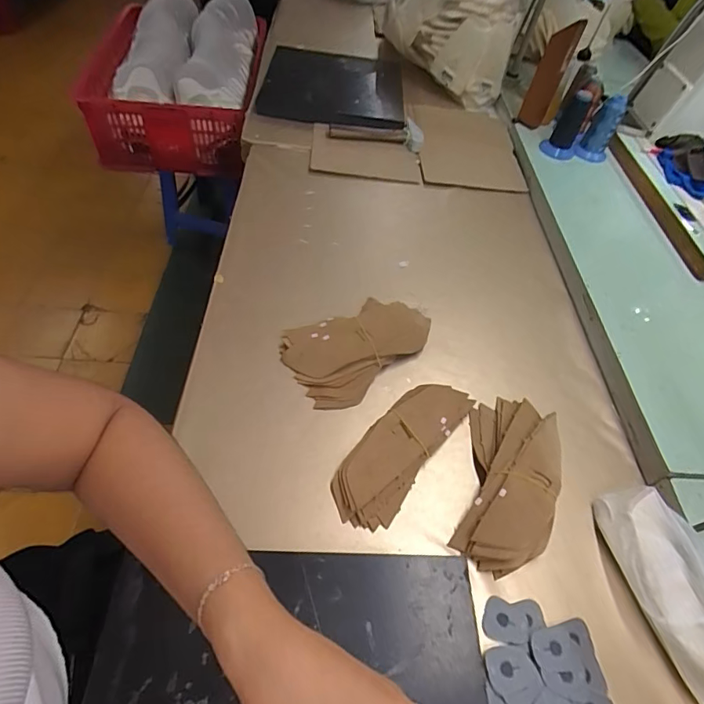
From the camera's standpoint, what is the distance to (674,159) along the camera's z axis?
86.8 centimetres

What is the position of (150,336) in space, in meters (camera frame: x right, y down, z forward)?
(-0.854, -0.065, 1.919)

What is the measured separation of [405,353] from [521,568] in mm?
266

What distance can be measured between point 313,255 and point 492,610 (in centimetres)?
50.8

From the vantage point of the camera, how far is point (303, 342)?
1.819 ft

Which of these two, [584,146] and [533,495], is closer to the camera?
[533,495]

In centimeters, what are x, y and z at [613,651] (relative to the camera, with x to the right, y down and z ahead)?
(23.5, 26.9, 40.8)

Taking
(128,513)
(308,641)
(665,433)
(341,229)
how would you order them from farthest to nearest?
(341,229)
(665,433)
(128,513)
(308,641)

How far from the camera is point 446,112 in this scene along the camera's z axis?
1.00m

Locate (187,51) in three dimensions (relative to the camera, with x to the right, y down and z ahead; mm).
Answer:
(-493, -902, 1361)

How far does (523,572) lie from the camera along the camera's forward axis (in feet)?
1.45

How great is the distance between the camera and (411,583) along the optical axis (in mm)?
400

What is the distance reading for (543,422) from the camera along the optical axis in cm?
51.2

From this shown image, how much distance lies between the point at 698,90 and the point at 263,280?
90.6 cm

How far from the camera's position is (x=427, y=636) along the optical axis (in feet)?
1.24

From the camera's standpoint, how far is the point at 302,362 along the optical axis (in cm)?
55.1

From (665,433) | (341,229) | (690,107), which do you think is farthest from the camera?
(690,107)

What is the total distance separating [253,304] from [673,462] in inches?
21.19

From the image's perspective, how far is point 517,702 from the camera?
14.63 inches

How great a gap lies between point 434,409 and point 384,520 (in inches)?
5.36

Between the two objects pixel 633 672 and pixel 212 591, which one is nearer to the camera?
pixel 212 591

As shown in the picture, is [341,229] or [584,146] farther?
[584,146]

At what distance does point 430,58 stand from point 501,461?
950 millimetres
